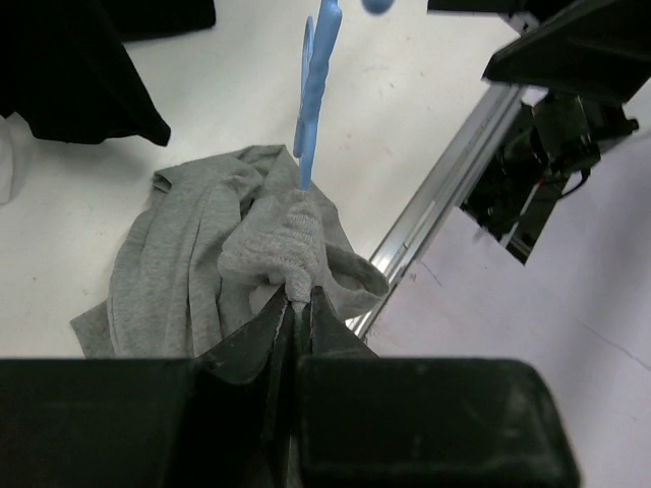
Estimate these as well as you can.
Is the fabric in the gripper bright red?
No, the fabric is grey.

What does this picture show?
A dark gripper is pinching a piece of cloth on a pale surface, with a blue object above it and a metal rail nearby.

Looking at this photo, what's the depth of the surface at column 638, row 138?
60.9 cm

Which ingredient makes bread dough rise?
Yeast

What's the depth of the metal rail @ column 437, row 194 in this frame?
49.8 cm

